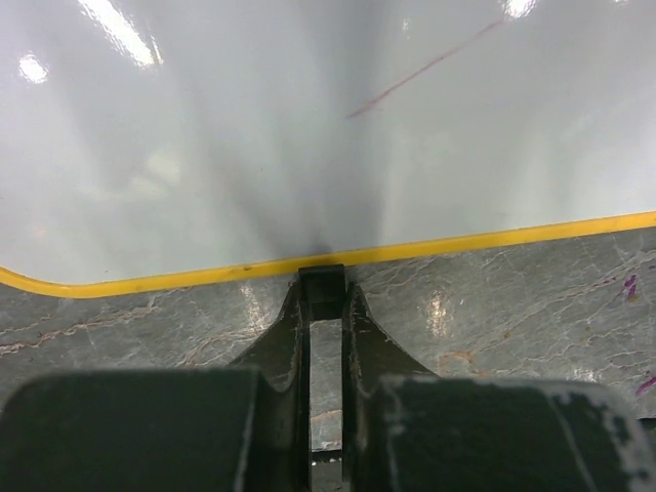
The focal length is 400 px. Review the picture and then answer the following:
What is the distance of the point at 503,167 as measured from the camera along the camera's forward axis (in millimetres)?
140

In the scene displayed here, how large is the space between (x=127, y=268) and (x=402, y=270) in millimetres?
103

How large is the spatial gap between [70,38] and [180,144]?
47mm

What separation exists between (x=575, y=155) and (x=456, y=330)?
7.6 cm

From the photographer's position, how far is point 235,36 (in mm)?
129

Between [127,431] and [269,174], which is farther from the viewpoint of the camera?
[269,174]

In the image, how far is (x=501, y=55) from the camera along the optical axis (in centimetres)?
13.0

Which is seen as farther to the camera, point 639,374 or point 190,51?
point 639,374

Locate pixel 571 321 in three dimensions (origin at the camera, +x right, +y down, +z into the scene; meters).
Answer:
(0.093, 0.029, 0.156)

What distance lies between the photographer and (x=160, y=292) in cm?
15.2

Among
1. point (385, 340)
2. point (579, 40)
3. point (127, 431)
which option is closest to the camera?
point (127, 431)

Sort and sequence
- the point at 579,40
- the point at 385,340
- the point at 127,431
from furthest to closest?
the point at 579,40, the point at 385,340, the point at 127,431

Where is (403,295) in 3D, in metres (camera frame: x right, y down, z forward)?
(0.026, 0.019, 0.153)

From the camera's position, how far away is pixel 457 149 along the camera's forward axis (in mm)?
138

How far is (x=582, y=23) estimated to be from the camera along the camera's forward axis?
0.416ft

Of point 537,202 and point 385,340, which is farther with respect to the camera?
point 537,202

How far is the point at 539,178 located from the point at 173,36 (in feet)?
0.435

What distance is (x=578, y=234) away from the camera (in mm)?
147

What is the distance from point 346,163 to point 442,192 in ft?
0.116

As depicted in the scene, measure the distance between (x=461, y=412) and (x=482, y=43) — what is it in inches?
5.14

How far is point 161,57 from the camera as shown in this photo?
0.429 ft

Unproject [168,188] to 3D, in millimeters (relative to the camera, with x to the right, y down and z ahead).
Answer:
(-58, -21, 141)

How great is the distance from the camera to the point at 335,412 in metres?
0.167
